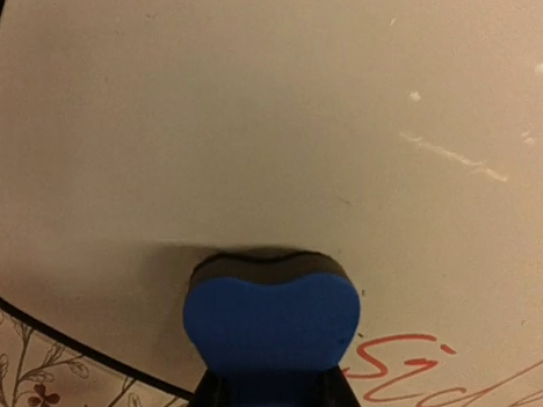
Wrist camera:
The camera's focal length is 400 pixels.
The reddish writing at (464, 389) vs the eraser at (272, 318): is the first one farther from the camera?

Yes

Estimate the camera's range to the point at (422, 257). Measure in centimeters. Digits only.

9.7

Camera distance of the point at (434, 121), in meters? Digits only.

0.079

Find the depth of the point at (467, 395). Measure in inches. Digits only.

5.3

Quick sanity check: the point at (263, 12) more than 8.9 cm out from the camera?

No

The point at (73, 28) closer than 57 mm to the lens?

No

